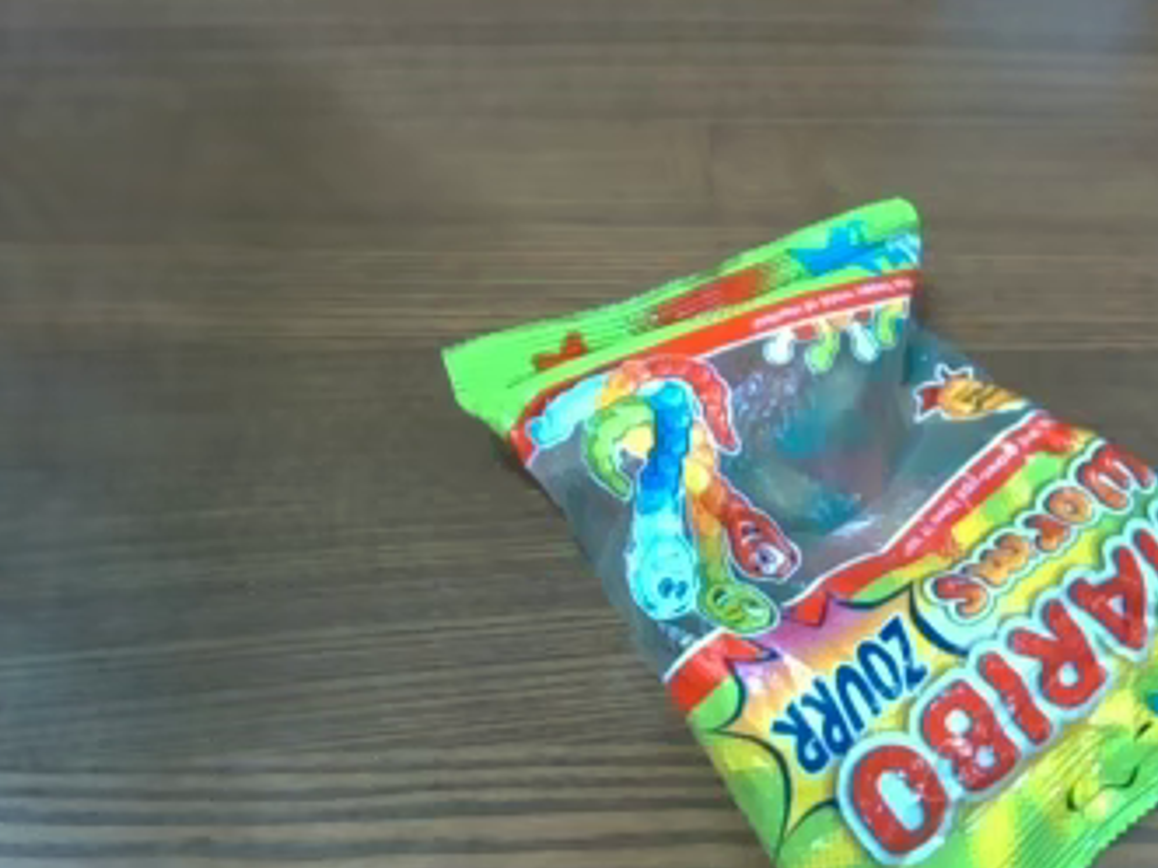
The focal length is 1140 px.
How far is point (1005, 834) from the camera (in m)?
0.232
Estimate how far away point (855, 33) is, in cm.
41.8
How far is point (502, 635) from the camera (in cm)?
26.2
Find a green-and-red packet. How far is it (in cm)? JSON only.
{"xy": [963, 628], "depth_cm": 24.1}
